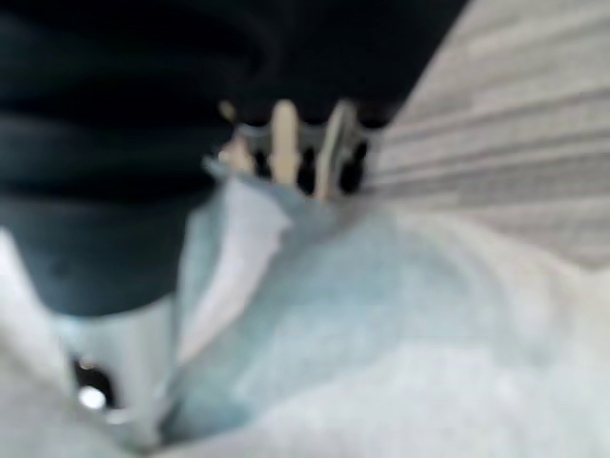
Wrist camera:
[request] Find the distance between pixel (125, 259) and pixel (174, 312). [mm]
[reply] 25 mm
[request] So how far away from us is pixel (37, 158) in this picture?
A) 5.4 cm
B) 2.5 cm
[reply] A
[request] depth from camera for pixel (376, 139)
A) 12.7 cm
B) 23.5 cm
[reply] A
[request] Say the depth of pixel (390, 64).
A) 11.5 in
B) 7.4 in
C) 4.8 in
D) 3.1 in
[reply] D
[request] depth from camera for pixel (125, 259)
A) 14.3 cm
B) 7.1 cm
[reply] B
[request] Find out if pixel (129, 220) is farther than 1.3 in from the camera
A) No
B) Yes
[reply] B
